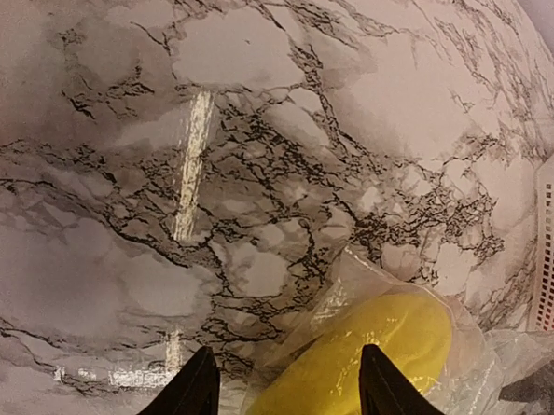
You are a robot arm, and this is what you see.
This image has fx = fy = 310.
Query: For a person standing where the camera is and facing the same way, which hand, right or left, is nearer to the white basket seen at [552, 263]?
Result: Right
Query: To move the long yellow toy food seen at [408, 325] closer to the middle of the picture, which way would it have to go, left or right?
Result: Left
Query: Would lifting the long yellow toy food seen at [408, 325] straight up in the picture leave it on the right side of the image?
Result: Yes
